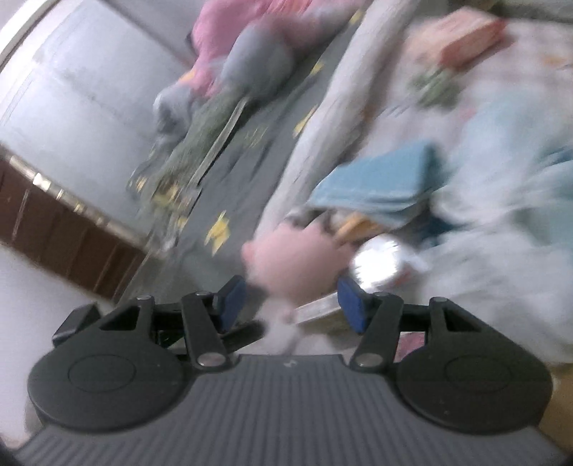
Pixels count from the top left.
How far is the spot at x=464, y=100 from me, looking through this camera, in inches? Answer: Somewhere near 12.3 in.
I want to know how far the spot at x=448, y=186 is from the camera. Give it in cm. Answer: The depth is 21.5 cm.
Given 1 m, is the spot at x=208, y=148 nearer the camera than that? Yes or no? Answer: yes
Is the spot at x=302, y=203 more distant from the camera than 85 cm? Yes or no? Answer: no
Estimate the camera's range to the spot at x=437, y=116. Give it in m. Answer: Its depth is about 0.336 m.
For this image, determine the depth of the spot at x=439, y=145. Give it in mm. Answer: 315 mm, roughly.
